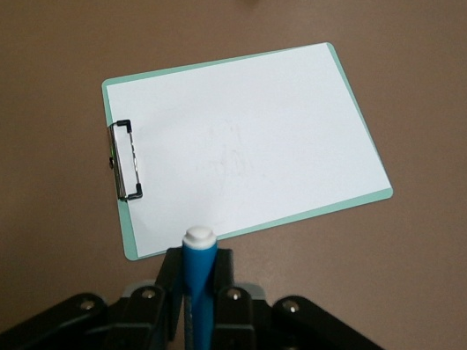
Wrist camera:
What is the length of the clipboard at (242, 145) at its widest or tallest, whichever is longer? close to 12.2 inches
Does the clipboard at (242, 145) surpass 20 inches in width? No.
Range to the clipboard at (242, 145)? It's roughly 15.9 inches from the lens.
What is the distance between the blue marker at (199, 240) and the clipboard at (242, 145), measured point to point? I get 10.3 inches.
